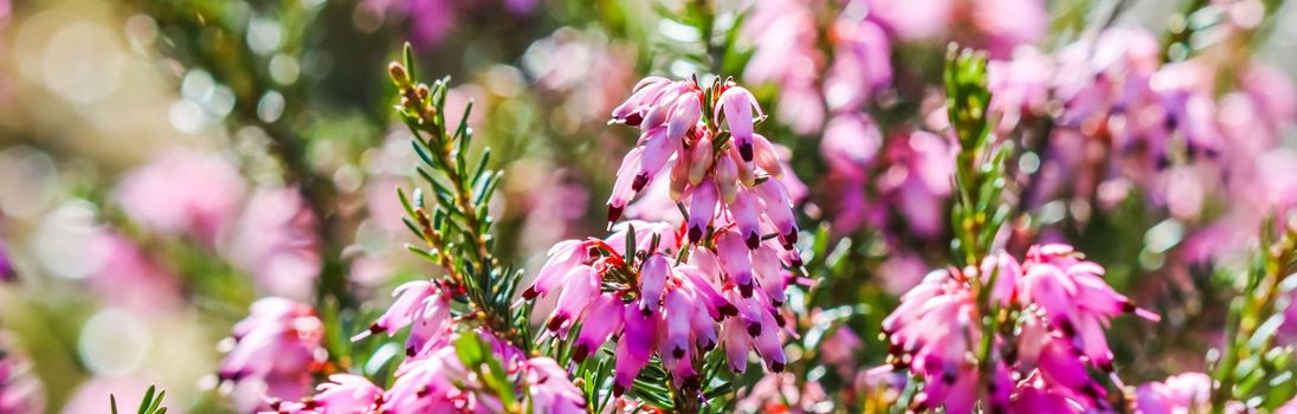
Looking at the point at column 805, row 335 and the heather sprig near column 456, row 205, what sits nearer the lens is the heather sprig near column 456, row 205.
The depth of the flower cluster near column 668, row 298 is 0.195m.
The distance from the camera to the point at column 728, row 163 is 0.196m.
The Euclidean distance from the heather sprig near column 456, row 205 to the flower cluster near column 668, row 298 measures 0.034m.
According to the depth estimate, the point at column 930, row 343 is 0.208m from the camera.
